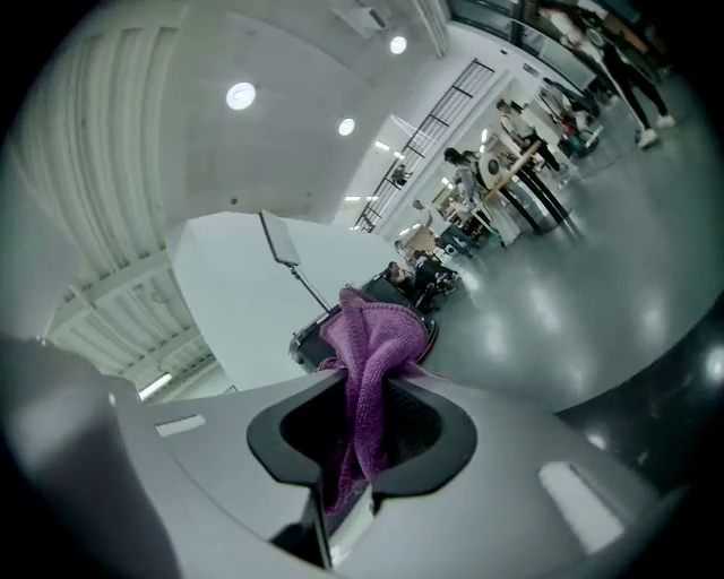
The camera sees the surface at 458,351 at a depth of 1.36 meters.
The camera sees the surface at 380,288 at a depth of 1.96 meters.
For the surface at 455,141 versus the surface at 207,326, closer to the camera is the surface at 207,326.
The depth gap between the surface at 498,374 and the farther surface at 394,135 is 3.52 meters.
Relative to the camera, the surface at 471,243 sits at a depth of 3.42 meters.
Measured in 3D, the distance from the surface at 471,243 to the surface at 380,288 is 2.82 meters.
